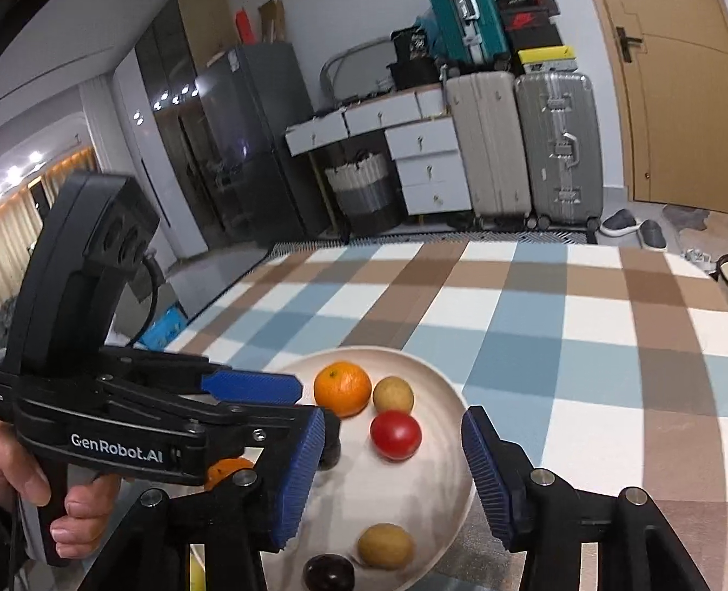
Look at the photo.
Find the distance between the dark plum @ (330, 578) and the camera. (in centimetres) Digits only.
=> 11.0
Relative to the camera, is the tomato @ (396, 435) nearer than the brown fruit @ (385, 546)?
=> no
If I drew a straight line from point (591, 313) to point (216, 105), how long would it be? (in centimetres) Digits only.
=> 238.8
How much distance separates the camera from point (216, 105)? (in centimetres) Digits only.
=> 182.0
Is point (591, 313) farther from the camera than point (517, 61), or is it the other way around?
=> point (517, 61)
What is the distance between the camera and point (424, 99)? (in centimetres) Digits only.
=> 137.7
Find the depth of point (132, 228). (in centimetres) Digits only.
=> 13.1
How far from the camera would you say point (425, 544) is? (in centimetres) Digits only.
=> 13.0
